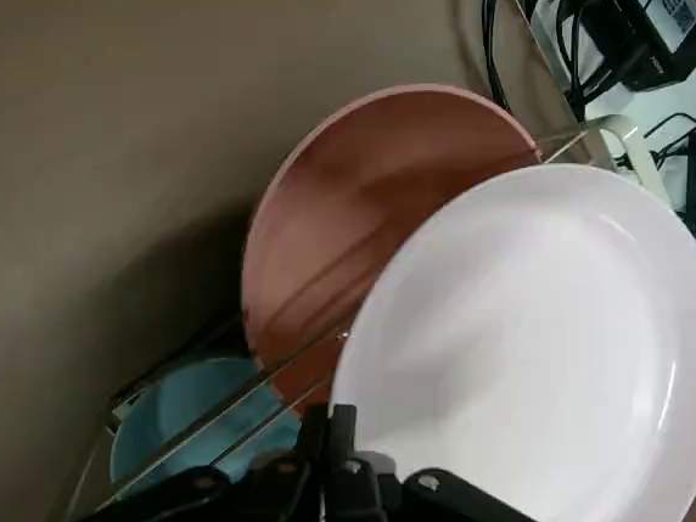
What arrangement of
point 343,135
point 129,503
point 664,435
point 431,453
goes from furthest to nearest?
point 343,135 > point 664,435 > point 431,453 > point 129,503

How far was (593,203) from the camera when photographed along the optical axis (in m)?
0.181

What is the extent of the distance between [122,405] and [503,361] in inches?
8.32

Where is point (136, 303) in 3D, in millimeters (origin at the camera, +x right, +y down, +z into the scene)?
(-145, 30, 326)

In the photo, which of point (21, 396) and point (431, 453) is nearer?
point (431, 453)

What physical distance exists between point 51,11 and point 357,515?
353 mm

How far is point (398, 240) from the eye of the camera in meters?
0.351

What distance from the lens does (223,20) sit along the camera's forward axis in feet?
1.102

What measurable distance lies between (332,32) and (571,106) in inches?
9.10

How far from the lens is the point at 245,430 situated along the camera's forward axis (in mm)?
296

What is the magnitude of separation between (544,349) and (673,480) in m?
0.091

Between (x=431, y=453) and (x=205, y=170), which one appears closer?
(x=431, y=453)

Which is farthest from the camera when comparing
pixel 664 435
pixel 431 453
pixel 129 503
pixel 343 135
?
pixel 343 135

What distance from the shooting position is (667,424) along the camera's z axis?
21.2 centimetres

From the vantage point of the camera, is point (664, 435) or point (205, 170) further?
point (205, 170)

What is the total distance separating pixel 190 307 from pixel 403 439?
0.214 meters

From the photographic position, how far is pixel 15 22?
29.8 centimetres

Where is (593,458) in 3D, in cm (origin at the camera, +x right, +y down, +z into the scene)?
(11.1, 8.9, 20.7)

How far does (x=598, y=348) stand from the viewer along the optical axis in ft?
0.663

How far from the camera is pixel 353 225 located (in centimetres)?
34.1

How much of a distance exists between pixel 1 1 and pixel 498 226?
0.325m

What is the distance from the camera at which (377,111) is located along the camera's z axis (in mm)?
248

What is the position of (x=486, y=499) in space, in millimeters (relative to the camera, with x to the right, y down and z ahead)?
(28, 49, 94)
